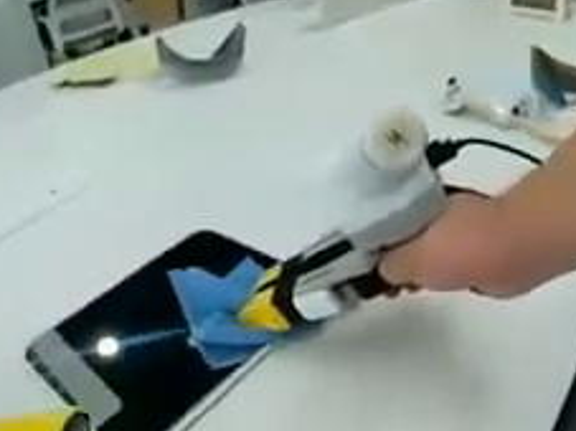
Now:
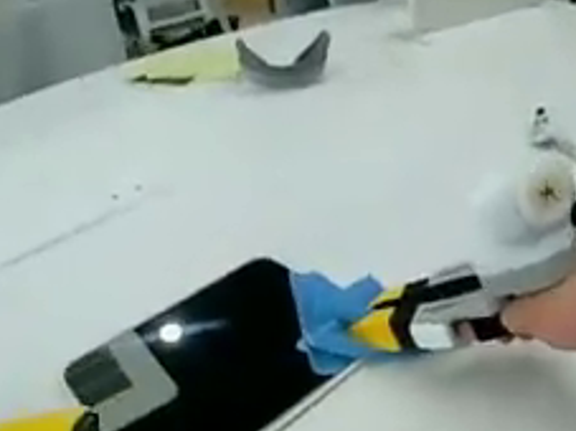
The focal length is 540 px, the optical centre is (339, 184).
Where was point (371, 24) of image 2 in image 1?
[284, 18]
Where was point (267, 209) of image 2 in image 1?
[196, 193]
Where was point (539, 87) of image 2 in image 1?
[449, 61]
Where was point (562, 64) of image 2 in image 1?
[470, 40]
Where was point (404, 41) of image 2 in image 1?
[317, 32]
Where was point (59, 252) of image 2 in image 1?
[4, 247]
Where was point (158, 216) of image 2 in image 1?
[95, 205]
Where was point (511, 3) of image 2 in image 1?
out of view
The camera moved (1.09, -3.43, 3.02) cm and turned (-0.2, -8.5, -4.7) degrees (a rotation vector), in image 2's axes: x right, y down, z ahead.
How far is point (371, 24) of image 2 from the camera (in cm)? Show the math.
Match in image 1: (284, 18)
Lens distortion: small
Without the rotation = (284, 18) rotated by (0.2, 8.5, 4.7) degrees = (378, 16)
Shift in y = 16 - 24 = -8 px, too small to triangulate
Depth by eye ≈ 137.3 cm
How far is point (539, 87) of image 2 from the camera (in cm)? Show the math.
Match in image 1: (449, 61)
Lens distortion: too large to triangulate
Depth by eye ≈ 94.2 cm
